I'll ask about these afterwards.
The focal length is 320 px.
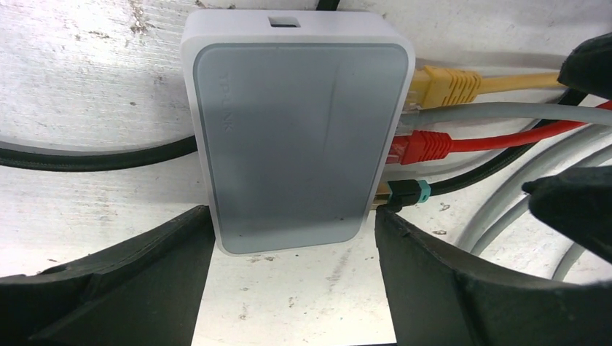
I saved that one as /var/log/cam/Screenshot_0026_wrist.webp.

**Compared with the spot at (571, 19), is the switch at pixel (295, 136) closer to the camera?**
Yep.

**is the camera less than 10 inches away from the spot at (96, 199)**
Yep.

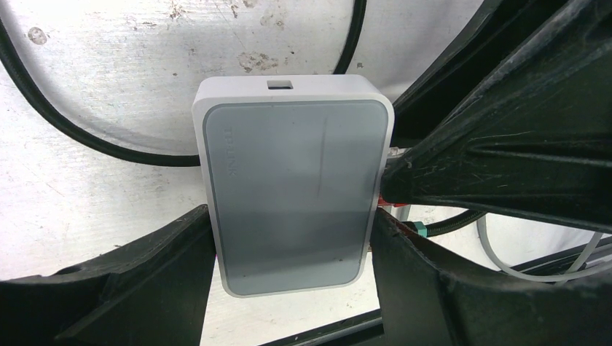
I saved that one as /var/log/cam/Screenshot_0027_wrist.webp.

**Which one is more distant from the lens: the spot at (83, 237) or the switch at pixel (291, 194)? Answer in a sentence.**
The spot at (83, 237) is further.

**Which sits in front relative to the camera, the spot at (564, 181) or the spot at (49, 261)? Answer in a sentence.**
The closer one is the spot at (564, 181).

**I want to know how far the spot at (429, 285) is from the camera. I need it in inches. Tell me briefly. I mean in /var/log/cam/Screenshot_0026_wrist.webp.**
Maybe 3.2 inches.

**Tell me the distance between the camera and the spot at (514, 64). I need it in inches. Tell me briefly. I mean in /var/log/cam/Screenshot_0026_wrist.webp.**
5.4 inches from the camera.

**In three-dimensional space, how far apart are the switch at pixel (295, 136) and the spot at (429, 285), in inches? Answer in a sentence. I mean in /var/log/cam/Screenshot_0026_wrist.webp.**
My estimate is 2.4 inches.

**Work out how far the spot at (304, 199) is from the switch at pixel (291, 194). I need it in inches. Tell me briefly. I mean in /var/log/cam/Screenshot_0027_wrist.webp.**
roughly 0.2 inches

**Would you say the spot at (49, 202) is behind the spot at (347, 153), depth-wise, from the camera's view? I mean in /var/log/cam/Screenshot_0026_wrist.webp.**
Yep.

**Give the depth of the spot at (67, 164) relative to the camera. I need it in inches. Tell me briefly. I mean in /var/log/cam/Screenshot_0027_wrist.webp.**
Estimated at 6.4 inches.

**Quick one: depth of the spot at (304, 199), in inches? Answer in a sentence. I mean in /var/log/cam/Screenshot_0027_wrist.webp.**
Its depth is about 5.0 inches.

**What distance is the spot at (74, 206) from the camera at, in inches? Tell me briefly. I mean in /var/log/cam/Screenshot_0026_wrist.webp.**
About 5.7 inches from the camera.

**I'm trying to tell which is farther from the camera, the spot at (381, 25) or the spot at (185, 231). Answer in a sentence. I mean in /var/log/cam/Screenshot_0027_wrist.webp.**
That's the spot at (381, 25).

